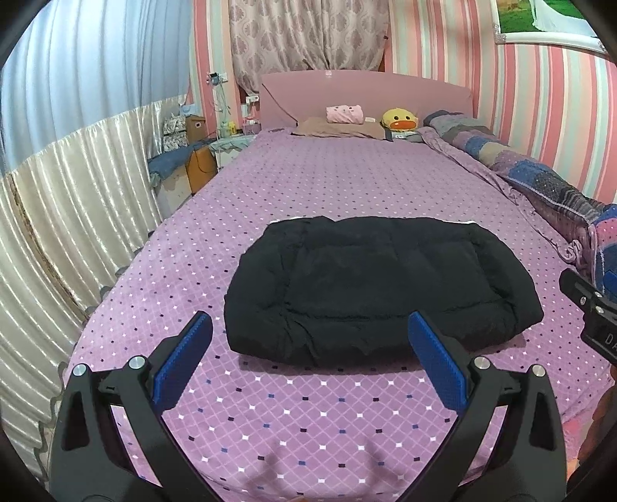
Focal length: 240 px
Estimate the camera's range to the purple diamond-dotted bedspread @ (347,185). Give it in cm. 87.8
Depth of the black jacket @ (380,292) from the viewer, in cm? 34.6
How far is the point at (167,161) beyond the point at (506,223) as seen from the camera, in cm? 93.4
Need depth of the point at (150,201) from the camera. Give it in cm. 146.9
Is the gap between the camera and the point at (322,367) smaller than 50 cm? yes
Relative to the camera, is the point at (167,90) farther off than the point at (472,124)? yes
Checking: how far is the point at (121,213) from my camera right now, in cm? 118.5
Tell me how far it is between the black jacket @ (380,292) and the point at (322,367). Give it in cm. 14.2
